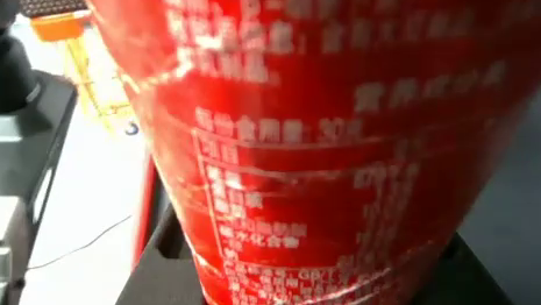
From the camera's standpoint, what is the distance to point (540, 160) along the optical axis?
26.6 centimetres

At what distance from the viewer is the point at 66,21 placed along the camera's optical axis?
644mm

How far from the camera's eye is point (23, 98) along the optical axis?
0.44 meters

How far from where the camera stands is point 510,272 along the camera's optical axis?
0.684ft

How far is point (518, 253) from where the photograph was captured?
0.22m

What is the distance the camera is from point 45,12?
0.63 meters

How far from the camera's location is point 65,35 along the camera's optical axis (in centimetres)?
65.9

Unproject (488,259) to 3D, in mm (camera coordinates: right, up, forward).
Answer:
(123, -60, 214)

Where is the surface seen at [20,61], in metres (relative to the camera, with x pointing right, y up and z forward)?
(-0.285, 0.104, 0.431)

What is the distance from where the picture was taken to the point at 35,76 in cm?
45.7

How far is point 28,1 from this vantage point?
613 millimetres

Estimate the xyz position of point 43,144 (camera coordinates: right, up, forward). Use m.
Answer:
(-0.251, 0.008, 0.418)
